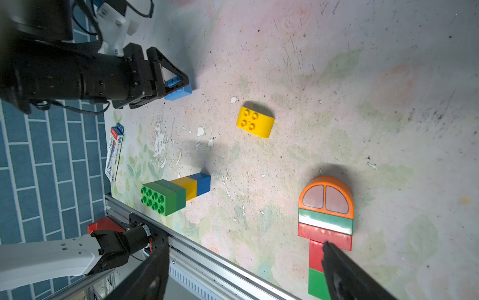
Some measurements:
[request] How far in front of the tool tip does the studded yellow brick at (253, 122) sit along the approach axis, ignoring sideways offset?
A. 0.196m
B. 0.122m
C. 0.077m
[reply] A
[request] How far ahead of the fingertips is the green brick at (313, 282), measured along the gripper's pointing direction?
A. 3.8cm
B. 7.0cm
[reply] B
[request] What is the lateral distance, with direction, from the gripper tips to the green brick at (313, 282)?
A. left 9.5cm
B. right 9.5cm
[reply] B
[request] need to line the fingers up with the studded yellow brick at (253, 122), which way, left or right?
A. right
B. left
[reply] A
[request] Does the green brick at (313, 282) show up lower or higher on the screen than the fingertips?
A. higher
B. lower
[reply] B
